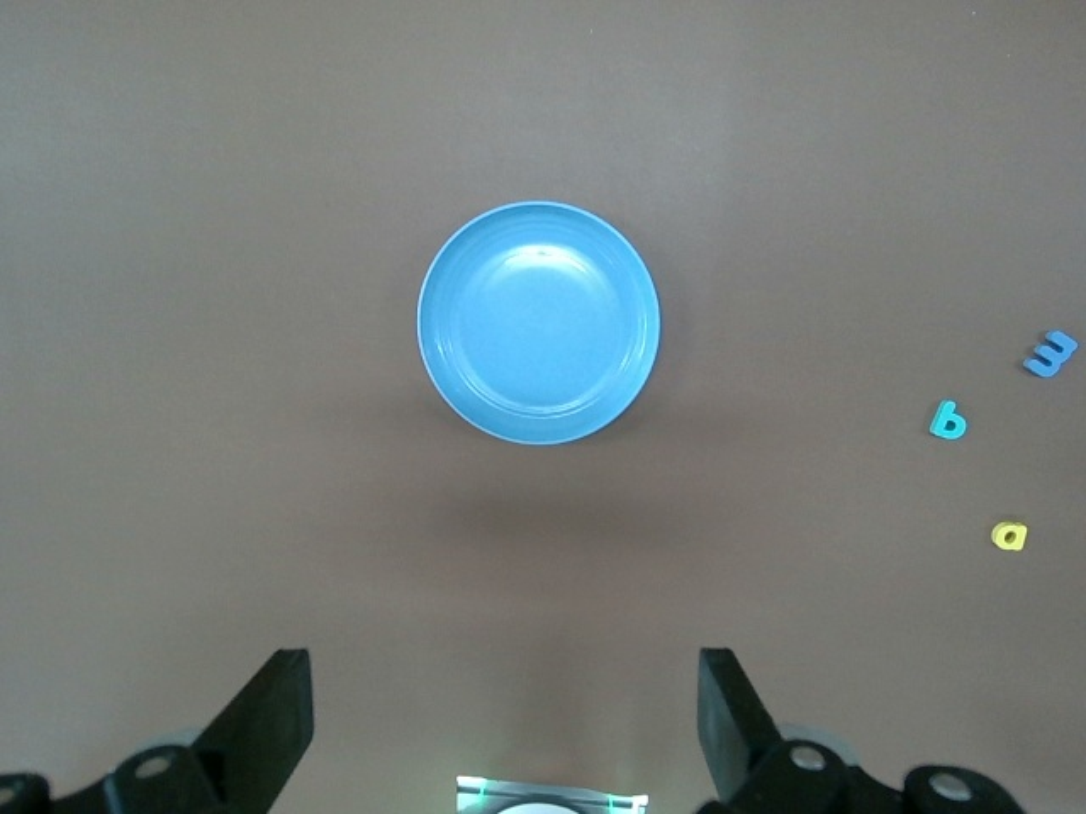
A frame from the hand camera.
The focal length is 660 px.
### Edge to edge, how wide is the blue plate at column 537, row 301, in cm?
Roughly 19.6 centimeters

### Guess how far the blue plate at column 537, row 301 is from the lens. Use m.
Roughly 0.547 meters

